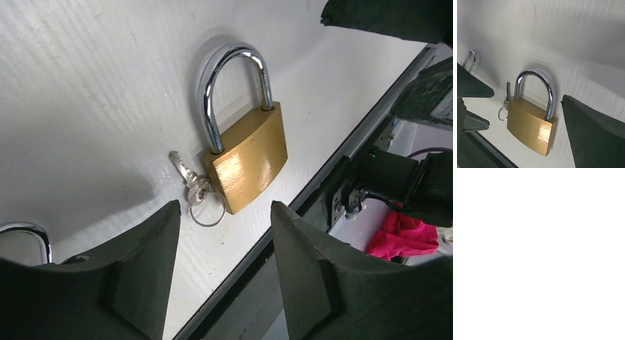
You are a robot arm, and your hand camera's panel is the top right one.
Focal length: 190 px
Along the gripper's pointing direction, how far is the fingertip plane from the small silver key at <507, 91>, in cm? 6.3 centimetres.
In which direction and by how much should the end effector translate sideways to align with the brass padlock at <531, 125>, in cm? Right 2.0 centimetres.
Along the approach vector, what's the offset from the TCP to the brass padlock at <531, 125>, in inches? 0.5 inches.
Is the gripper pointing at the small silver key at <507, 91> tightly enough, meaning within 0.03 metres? No.
